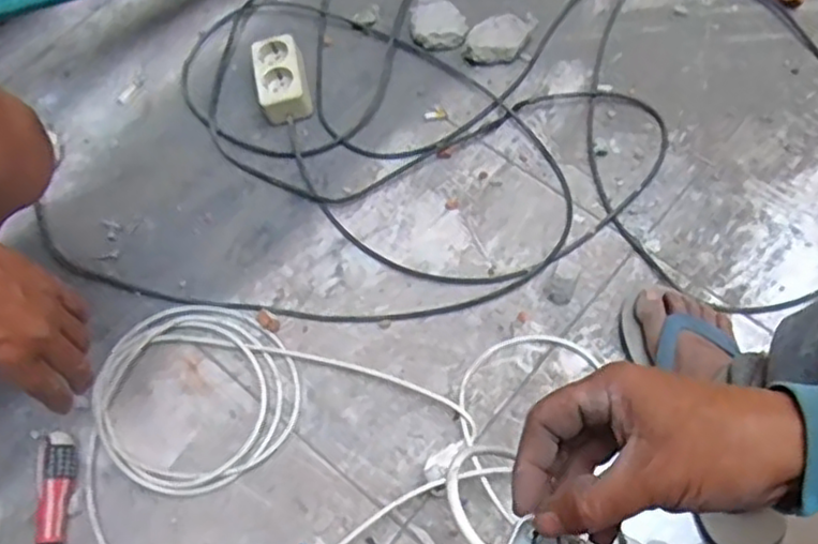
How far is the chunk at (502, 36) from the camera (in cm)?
92.7
